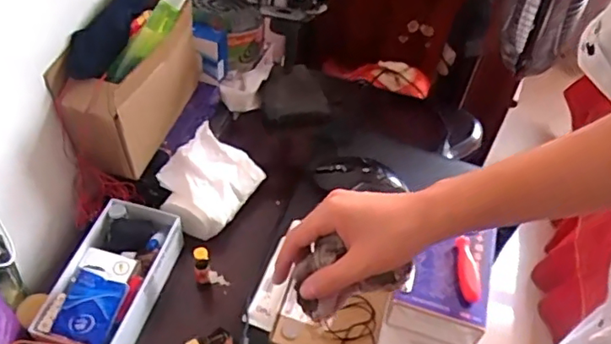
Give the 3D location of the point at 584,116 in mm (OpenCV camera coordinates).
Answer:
(884, -177, 1875)

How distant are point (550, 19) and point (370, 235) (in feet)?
1.831

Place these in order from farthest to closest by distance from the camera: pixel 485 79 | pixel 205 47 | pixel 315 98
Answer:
1. pixel 485 79
2. pixel 315 98
3. pixel 205 47

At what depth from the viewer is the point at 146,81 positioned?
0.671 meters

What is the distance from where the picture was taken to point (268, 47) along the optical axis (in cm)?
96.3

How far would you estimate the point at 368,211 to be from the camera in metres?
0.447

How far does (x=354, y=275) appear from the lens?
44.8cm

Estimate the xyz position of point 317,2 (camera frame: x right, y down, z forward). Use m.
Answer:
(0.016, -0.225, 0.767)

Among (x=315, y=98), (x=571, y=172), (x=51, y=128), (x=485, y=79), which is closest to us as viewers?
(x=571, y=172)

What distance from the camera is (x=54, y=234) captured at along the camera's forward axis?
70.8 centimetres

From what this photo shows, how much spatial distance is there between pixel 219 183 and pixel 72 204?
0.187 m

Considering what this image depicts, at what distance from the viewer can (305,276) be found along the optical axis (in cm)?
47.0

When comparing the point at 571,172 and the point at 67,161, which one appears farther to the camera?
the point at 67,161

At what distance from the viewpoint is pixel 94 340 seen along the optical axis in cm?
59.1

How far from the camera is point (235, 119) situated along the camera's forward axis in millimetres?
892

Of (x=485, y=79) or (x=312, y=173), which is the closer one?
(x=312, y=173)

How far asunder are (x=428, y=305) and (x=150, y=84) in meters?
0.406

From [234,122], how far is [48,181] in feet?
1.005

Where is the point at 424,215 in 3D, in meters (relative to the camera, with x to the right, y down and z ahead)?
(0.089, 0.032, 0.440)

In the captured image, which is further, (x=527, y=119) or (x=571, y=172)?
(x=527, y=119)

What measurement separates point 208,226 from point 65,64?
259mm

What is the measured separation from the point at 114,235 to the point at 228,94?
0.935ft

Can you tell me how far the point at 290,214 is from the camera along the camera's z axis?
0.756 m
